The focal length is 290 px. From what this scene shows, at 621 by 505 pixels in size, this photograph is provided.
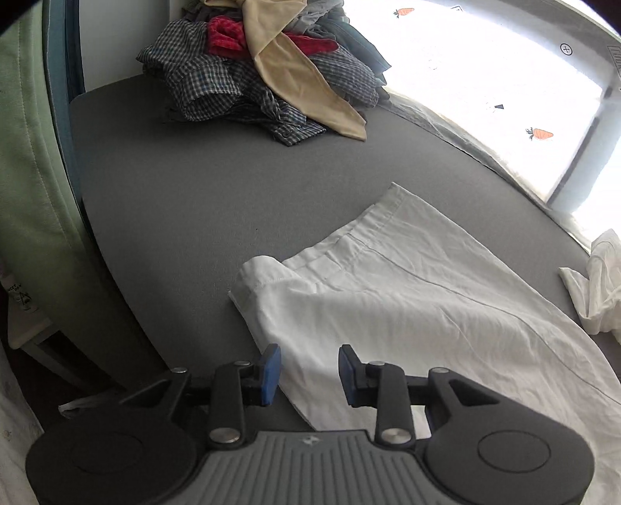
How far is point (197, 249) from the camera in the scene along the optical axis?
28.9 centimetres

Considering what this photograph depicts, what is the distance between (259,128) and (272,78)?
10.3 cm

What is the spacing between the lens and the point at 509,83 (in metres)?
0.427

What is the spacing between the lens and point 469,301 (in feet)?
0.937

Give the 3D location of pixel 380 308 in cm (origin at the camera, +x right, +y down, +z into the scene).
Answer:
(5.9, 2.1, 23.7)

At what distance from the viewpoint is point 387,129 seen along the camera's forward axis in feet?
1.904

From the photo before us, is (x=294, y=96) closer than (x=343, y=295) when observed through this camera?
No

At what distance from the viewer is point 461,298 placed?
0.288m

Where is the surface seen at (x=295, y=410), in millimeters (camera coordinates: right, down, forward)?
(-10, 94, 200)

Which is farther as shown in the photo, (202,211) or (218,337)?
(202,211)

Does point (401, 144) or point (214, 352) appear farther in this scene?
point (401, 144)

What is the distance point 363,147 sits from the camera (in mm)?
488

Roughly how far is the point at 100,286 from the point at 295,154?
1.264ft

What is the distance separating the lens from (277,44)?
39.4 centimetres

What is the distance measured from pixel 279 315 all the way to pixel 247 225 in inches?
5.54

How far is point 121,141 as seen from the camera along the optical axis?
0.422m

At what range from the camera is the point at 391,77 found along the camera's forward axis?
2.177 feet

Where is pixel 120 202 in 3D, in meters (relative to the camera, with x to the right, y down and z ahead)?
(-0.254, -0.109, 0.321)

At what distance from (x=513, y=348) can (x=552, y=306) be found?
127 millimetres

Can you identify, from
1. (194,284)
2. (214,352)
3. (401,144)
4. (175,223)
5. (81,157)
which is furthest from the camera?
(401,144)

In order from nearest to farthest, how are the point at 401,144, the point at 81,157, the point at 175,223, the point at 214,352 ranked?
the point at 214,352 → the point at 175,223 → the point at 81,157 → the point at 401,144

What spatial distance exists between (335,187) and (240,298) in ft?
0.756

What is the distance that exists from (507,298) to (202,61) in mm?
584
